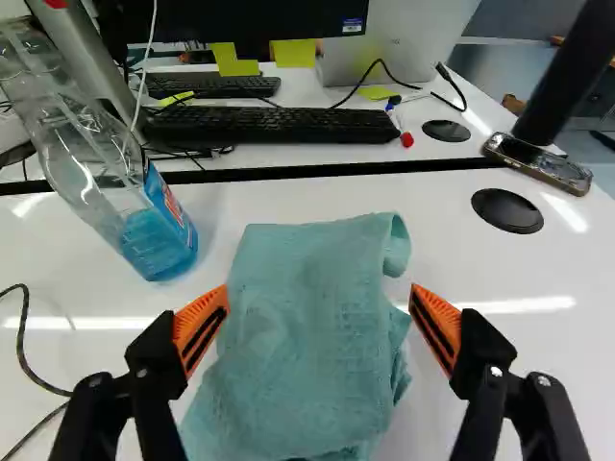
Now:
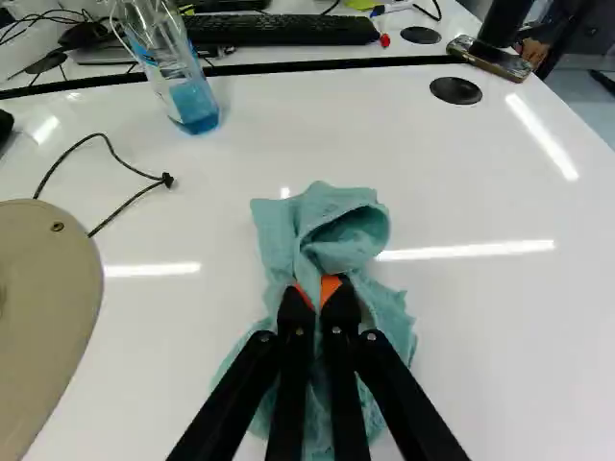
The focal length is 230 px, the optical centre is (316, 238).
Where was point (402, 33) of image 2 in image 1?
[423, 127]
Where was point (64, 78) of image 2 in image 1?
[25, 177]
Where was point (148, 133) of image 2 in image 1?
[97, 277]
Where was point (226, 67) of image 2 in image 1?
[219, 172]
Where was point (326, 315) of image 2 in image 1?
moved
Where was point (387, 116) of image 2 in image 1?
[425, 254]
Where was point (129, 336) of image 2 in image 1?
out of view
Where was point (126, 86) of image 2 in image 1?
hidden
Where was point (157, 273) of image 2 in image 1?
out of view
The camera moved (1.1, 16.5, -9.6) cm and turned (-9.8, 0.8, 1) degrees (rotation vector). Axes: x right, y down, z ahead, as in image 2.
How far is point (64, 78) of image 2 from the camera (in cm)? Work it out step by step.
Match in image 1: (25, 177)
Lens distortion: too large to triangulate
Estimated depth ≈ 42.4 cm
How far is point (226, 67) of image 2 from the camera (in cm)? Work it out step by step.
Match in image 1: (219, 172)
Lens distortion: small
Without the rotation = (219, 172) rotated by (9.8, -0.8, -1) degrees = (207, 128)
Shift in y = 128 - 67 = 61 px
Pixels from centre = 128 - 238 = -110 px
Depth = (focal length * move down - pixels from centre * move ahead) / shift = (230 * 16.5 - (-110) * (-9.6)) / 61 = (3795 - 1056) / 61 = 2739 / 61 = 44.9 cm
